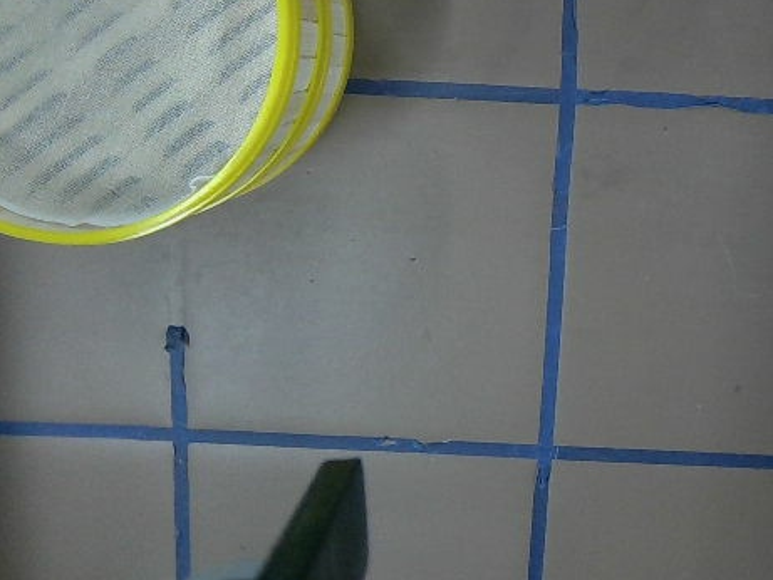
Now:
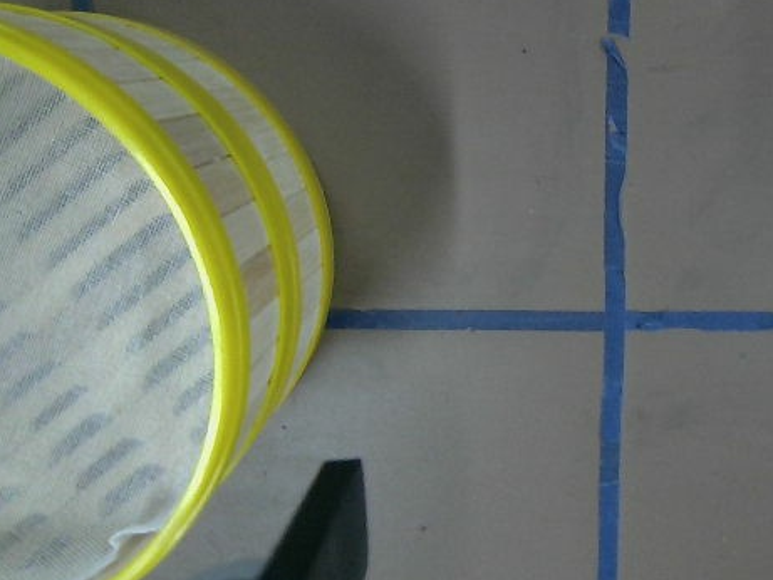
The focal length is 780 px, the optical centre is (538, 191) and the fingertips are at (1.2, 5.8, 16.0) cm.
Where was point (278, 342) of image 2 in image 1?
[317, 58]
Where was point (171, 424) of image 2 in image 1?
[236, 109]
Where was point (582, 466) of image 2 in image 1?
[539, 213]
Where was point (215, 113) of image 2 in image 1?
out of view
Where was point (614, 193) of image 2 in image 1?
out of view
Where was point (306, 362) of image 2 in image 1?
[330, 114]
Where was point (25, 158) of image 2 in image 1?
out of view
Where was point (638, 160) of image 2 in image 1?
out of view
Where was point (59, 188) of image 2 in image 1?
out of view
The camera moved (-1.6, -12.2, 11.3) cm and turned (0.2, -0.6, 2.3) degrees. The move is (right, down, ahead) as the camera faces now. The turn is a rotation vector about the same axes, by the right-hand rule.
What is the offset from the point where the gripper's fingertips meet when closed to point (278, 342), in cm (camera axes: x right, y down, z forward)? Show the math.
Same point in image 1: (317, 58)
Lens distortion: small
Without the rotation = (317, 58) rotated by (-0.2, 0.6, -2.3) degrees = (321, 70)
Shift in y = 70 − 342 = -272 px
Pixels from centre = 70 − 191 = -121 px
Depth = (focal length × move down − pixels from centre × move ahead) ÷ shift = (780 × (-12.2) − (-121) × 11.3) ÷ (-272) = (-9516 − (-1367.3)) ÷ (-272) = -8148.7 ÷ (-272) = 30.0 cm
Right of the camera = (x − centre x) × depth ÷ focal length = (278 − 538) × 30.0 ÷ 780 = -10.0 cm
Down from the camera = (y − centre y) × depth ÷ focal length = (342 − 191) × 30.0 ÷ 780 = 5.8 cm
Offset = (right, down, depth) − fingertips = (-10.0, 5.8, 30.0) − (1.2, 5.8, 16.0) = (-11.2, 0.0, 14.0) cm
Between the fingers? no
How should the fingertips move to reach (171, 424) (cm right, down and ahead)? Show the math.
Same point in image 1: (236, 109)
Lens distortion: small
Without the rotation = (236, 109) rotated by (-0.2, 0.6, -2.3) degrees = (242, 124)
Shift in y = 124 − 424 = -300 px
Pixels from centre = 124 − 191 = -67 px
Depth = (focal length × move down − pixels from centre × move ahead) ÷ shift = (780 × (-12.2) − (-67) × 11.3) ÷ (-300) = (-9516 − (-757.1)) ÷ (-300) = -8758.9 ÷ (-300) = 29.2 cm
Right of the camera = (x − centre x) × depth ÷ focal length = (171 − 538) × 29.2 ÷ 780 = -13.7 cm
Down from the camera = (y − centre y) × depth ÷ focal length = (424 − 191) × 29.2 ÷ 780 = 8.7 cm
Offset = (right, down, depth) − fingertips = (-13.7, 8.7, 29.2) − (1.2, 5.8, 16.0) = (-14.9, 2.9, 13.2) cm
Between the fingers? no
